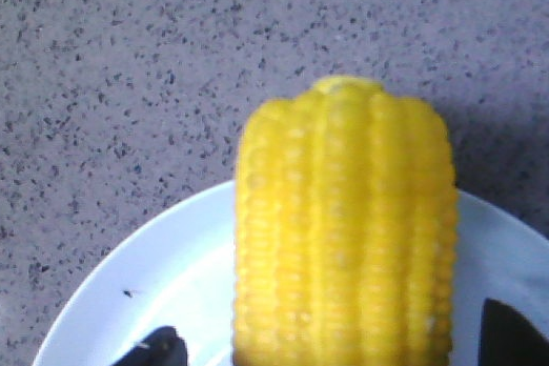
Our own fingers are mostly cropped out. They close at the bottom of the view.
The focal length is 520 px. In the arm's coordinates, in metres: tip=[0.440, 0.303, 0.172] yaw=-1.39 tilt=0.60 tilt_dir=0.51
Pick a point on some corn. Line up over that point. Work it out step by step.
Corn: at (346, 283)
Going straight down, the gripper lands at: (340, 360)
Error right in the image ≈ 0.006 m
Error up in the image ≈ 0.015 m
Image right, in the arm's axes = (cos(yaw), sin(yaw)) = (cos(-1.39), sin(-1.39)) = (0.180, -0.984)
Image up, in the arm's axes = (-sin(yaw), cos(yaw)) = (0.984, 0.180)
Move = error right * image right + error up * image up = 0.006 * (0.180, -0.984) + 0.015 * (0.984, 0.180) = (0.016, -0.003) m
New position = tip + move = (0.440, 0.303) + (0.016, -0.003) = (0.456, 0.300) m
Length of the move = sqrt(0.016^2 + (-0.003)^2) = 0.016 m
Already lined up (within 0.02 m)? 0.016 < 0.02, so yes
